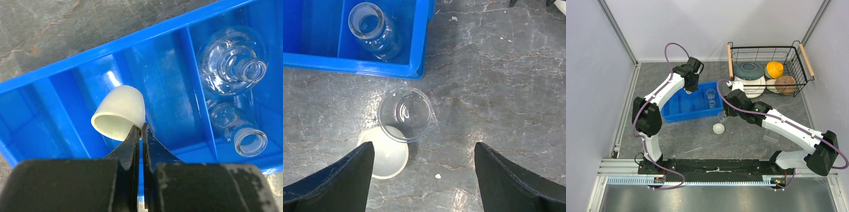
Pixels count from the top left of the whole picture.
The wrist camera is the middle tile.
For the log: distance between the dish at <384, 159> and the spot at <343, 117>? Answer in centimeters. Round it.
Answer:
They're about 8 centimeters apart.
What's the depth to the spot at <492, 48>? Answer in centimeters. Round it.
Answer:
Estimated at 31 centimeters.
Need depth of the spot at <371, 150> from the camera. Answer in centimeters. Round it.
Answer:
The spot at <371, 150> sits about 14 centimeters away.
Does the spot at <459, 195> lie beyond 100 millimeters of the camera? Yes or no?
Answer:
Yes
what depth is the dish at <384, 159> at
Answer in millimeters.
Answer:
About 301 millimeters.
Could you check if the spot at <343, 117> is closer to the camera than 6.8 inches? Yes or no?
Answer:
No
